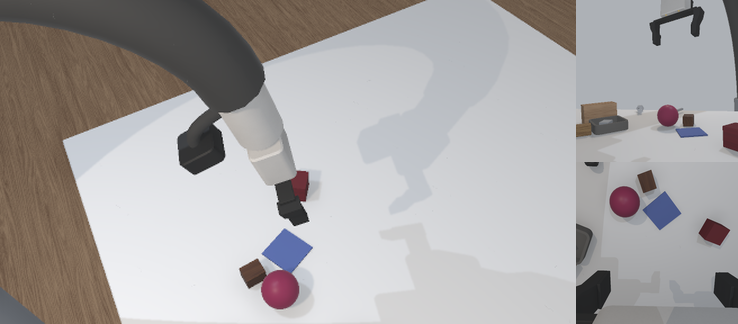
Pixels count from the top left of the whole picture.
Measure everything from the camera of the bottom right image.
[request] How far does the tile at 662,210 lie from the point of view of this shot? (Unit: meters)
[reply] I'd estimate 0.320 m.
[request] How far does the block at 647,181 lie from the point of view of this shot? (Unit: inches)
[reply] That's 10.7 in.
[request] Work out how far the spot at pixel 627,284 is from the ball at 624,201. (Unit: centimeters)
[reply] roughly 23.4 cm
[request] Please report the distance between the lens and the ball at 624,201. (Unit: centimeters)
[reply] About 25.2 cm.
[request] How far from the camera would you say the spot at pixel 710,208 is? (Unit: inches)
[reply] I'd estimate 13.0 in.
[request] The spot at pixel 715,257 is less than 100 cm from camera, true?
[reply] Yes
